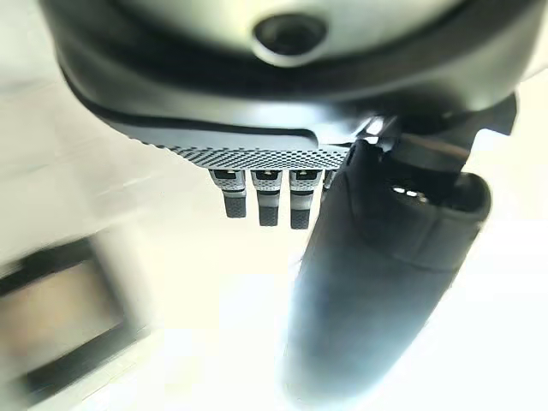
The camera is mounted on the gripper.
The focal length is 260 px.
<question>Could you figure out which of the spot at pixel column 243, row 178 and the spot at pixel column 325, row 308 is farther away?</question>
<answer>the spot at pixel column 243, row 178</answer>
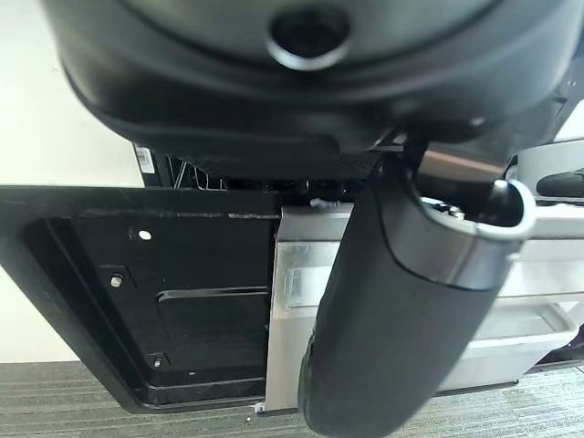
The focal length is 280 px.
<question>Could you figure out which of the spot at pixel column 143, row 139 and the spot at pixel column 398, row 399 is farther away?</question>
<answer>the spot at pixel column 398, row 399</answer>
